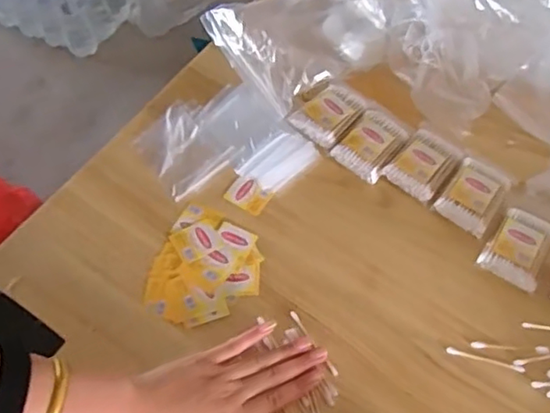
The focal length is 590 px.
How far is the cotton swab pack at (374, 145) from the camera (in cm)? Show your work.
Edges: (391, 115), (349, 170)
True span ≈ 7.5 cm
Apparent span = √((391 - 349)² + (170 - 115)²) = 69 px
Distance from the camera = focal length × true span / apparent span = 590 × 7.5 / 69 = 64.1 cm
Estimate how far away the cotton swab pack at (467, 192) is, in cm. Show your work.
Edges: (491, 165), (455, 224)
True span ≈ 7.3 cm
Apparent span = √((491 - 455)² + (224 - 165)²) = 69 px
Distance from the camera = focal length × true span / apparent span = 590 × 7.3 / 69 = 62.4 cm
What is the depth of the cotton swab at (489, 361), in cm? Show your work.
Edges: (444, 349), (524, 369)
True span ≈ 7.6 cm
Apparent span = √((524 - 444)² + (369 - 349)²) = 82 px
Distance from the camera = focal length × true span / apparent span = 590 × 7.6 / 82 = 54.7 cm
